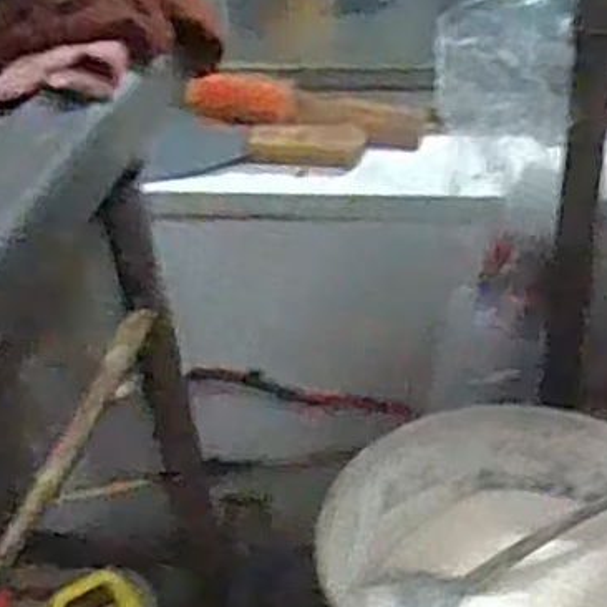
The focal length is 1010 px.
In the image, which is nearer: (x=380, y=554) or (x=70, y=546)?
(x=380, y=554)

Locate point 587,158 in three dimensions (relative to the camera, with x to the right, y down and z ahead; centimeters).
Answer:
(19.1, -9.7, 67.9)

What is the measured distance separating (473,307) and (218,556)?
413 millimetres

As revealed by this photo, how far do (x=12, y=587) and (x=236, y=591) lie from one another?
0.221 meters

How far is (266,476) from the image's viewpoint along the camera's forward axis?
1.024 meters

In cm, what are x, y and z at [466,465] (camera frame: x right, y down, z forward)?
(10.2, 10.1, 62.0)

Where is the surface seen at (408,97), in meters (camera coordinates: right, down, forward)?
(0.090, -0.174, 0.871)

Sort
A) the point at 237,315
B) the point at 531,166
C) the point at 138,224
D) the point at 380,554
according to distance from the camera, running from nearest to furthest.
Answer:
1. the point at 380,554
2. the point at 531,166
3. the point at 138,224
4. the point at 237,315

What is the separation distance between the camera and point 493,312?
30.03 inches

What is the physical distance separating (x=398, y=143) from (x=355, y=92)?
5.6 cm

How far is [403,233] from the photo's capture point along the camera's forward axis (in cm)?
101.8

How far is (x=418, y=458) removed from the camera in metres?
0.613

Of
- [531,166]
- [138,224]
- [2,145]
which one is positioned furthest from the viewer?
[138,224]

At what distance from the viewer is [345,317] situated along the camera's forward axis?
1022mm

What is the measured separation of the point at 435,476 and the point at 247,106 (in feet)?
1.325

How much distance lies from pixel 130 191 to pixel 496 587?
430 millimetres

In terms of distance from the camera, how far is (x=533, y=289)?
72.5 cm

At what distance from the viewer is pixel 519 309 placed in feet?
2.422

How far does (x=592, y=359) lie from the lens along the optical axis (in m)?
0.828

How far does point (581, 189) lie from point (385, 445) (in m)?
0.235

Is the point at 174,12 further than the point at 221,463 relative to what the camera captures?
No

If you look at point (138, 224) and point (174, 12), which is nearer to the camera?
point (174, 12)

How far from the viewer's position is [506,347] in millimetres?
751
